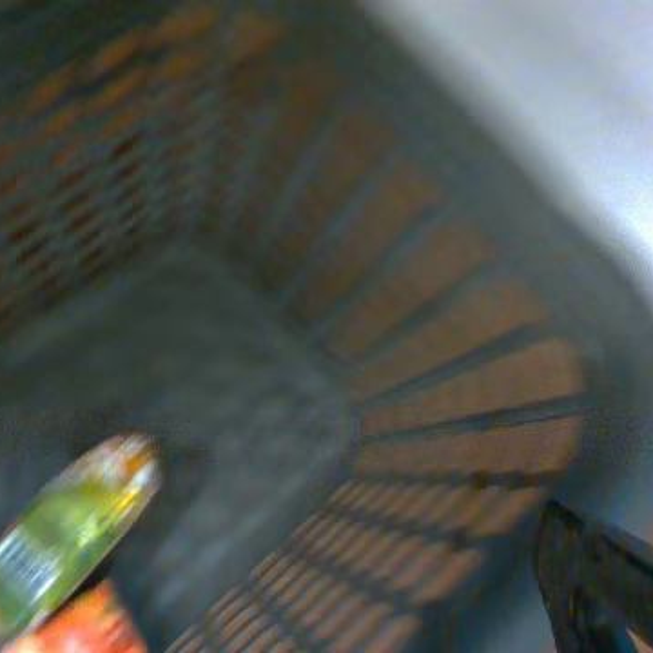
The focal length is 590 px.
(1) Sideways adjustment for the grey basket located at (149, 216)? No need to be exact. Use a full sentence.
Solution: To be in line with the grey basket located at (149, 216), the fingertips should slide 7 centimetres to the left.
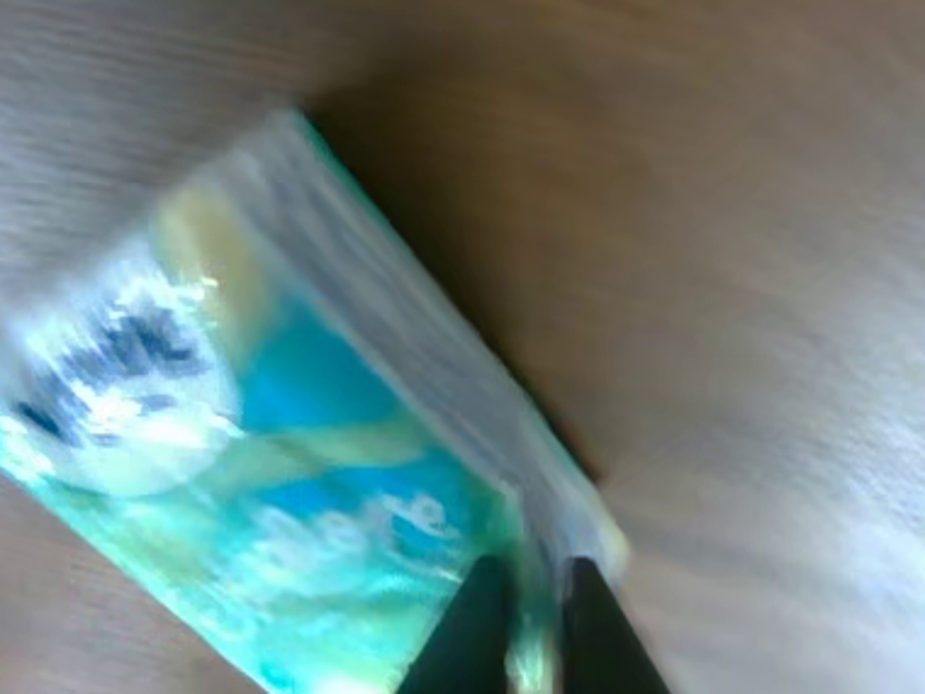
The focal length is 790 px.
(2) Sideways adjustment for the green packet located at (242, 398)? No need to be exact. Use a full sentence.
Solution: To be in line with the green packet located at (242, 398), the fingertips should slide 3 centimetres to the left.
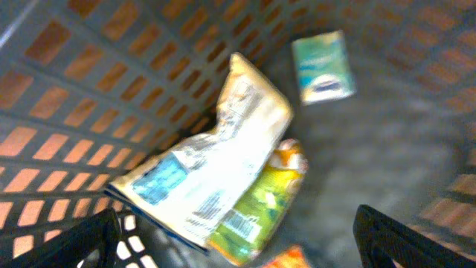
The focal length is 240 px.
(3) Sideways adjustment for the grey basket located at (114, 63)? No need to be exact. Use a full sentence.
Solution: To be in line with the grey basket located at (114, 63), the fingertips should slide 9 centimetres to the left.
